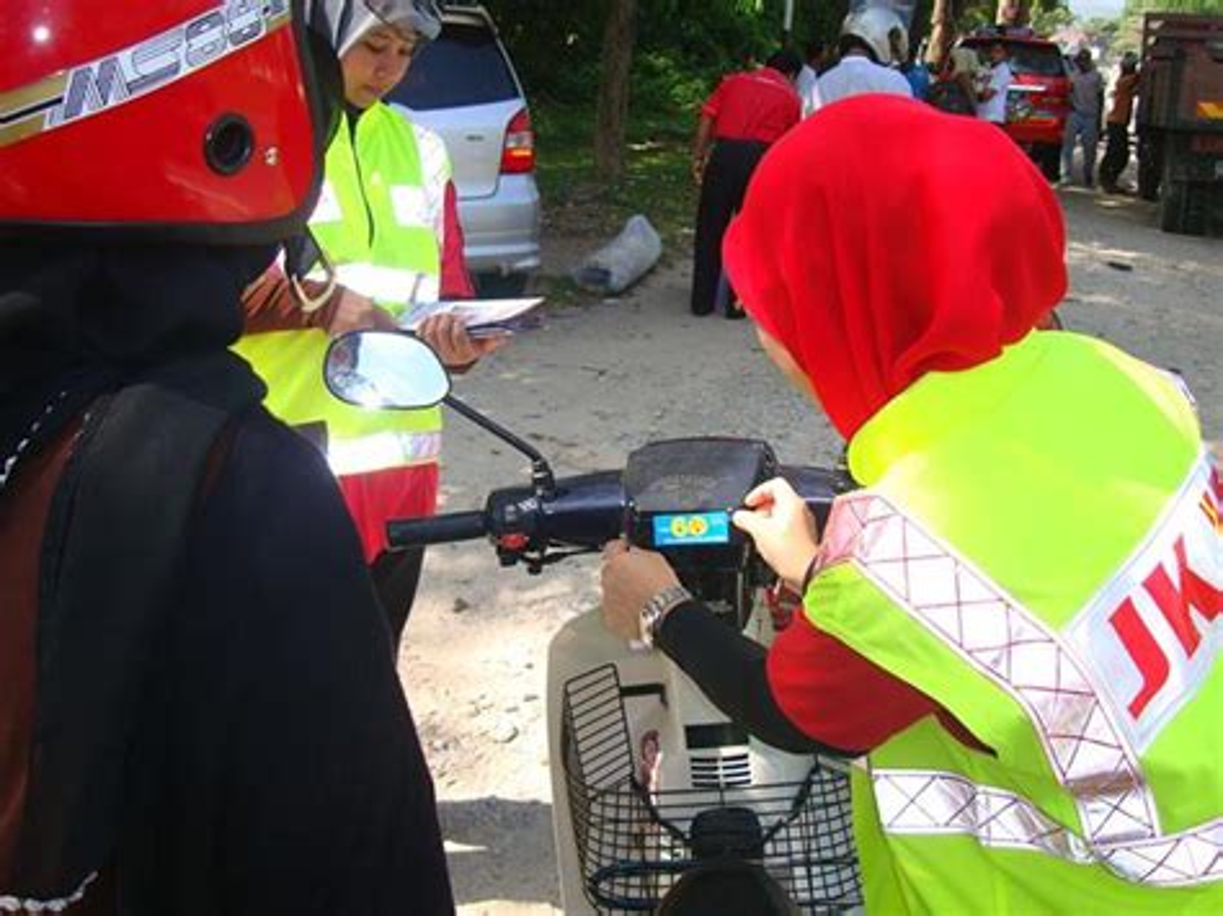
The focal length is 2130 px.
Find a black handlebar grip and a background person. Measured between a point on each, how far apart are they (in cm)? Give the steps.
Black handlebar grip: pixel (437, 530), depth ≈ 271.0 cm
Background person: pixel (383, 282), depth ≈ 333.6 cm
Difference across the image ≈ 39.1 cm
Depth difference = 333.6 - 271.0 = 62.6 cm
Distance = √(difference across the image² + depth difference²) = √(39.1² + 62.6²) = 73.8 cm
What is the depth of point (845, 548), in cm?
228.6
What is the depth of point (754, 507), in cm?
255.5
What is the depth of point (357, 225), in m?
3.314
